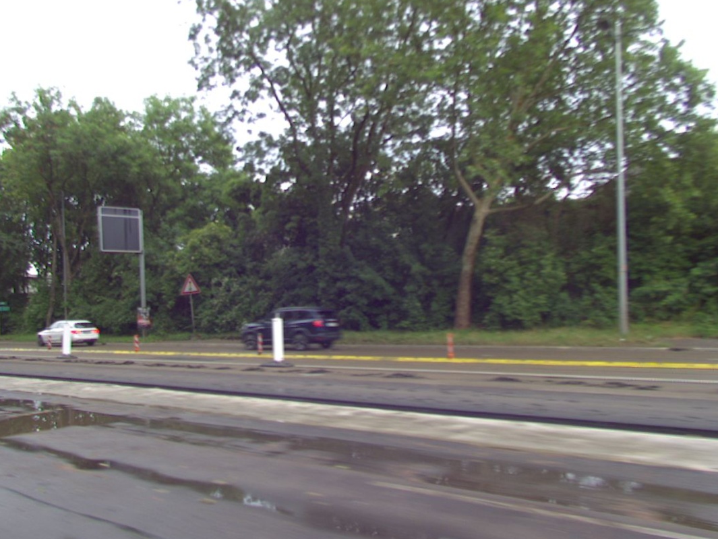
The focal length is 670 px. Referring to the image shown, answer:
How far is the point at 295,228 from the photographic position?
30684 millimetres

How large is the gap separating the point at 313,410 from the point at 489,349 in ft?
47.4

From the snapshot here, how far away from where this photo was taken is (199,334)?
36.9 metres

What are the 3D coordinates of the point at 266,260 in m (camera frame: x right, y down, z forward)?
(-4.97, -0.48, 35.78)

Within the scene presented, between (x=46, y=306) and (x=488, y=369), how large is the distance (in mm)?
40572

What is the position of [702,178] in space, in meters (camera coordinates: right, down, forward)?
(11.79, -3.00, 24.97)

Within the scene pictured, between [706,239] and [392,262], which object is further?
[392,262]

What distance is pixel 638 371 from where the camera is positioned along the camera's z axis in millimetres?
14882

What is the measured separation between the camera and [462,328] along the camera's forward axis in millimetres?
26945

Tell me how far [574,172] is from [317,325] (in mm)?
10749

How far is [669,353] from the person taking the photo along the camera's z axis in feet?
65.6

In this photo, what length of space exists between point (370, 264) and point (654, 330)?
1287 centimetres

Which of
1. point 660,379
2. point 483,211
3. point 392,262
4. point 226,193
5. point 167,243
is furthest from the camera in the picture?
point 167,243

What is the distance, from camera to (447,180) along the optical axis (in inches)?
1190

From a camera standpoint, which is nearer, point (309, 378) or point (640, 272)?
point (309, 378)

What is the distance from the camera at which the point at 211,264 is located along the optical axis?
119 feet

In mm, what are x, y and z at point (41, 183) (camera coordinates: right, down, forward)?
(-22853, -6026, 46790)

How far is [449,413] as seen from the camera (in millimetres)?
9659

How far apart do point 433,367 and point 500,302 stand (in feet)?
31.5

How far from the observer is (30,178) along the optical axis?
41394mm

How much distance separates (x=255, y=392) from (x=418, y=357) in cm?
996

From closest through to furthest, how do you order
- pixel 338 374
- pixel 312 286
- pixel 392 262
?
pixel 338 374, pixel 392 262, pixel 312 286

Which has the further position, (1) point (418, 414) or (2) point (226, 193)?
(2) point (226, 193)
